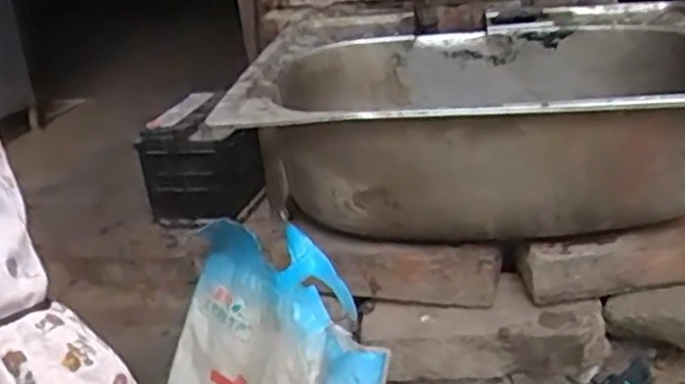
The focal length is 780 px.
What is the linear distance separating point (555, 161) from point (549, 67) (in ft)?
0.828

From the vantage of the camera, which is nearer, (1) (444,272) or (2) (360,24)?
(1) (444,272)

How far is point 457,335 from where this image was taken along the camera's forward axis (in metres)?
0.763

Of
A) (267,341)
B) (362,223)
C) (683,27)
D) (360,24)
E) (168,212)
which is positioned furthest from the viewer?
(168,212)

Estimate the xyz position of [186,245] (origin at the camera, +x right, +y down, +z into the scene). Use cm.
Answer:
(-27.2, 9.3, 139.1)

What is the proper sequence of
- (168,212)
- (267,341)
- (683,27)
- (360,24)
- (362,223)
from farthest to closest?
(168,212)
(360,24)
(683,27)
(362,223)
(267,341)

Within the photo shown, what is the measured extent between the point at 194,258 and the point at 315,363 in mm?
757

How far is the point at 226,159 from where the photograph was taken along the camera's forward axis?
4.369 ft

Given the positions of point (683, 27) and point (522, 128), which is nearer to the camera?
point (522, 128)

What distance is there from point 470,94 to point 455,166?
264 millimetres

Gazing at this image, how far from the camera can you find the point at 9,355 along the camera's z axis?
0.806 ft

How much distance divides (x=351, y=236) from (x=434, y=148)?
151 millimetres

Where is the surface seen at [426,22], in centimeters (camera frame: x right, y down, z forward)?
(11.3, -22.7, 103.7)

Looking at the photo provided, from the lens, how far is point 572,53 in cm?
92.4

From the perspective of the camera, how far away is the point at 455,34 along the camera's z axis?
3.260ft

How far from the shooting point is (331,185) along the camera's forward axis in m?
0.763

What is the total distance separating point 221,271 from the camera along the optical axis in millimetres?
780

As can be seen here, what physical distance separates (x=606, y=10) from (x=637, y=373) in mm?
491

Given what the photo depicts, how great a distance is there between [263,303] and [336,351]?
0.435 ft

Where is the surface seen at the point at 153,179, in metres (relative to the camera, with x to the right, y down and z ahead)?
(-0.330, -0.022, 1.389)

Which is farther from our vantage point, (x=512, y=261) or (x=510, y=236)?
(x=512, y=261)

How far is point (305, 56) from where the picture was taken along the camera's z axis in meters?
0.967

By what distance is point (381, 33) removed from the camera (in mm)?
995
